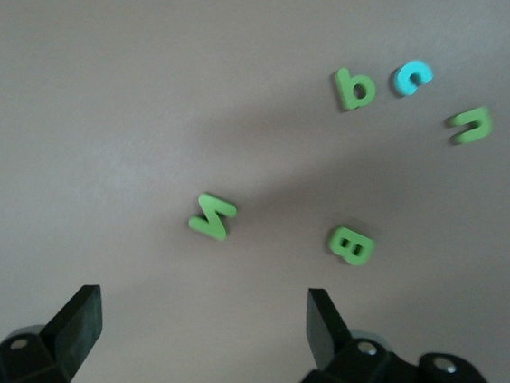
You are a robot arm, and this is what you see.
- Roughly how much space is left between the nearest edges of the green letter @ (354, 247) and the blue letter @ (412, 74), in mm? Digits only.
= 119
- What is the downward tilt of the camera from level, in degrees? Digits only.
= 80
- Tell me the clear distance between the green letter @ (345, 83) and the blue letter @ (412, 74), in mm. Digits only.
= 16
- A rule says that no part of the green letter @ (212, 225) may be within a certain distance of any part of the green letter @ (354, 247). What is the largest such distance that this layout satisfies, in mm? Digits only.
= 83
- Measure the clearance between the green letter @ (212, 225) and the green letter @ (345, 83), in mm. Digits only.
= 122
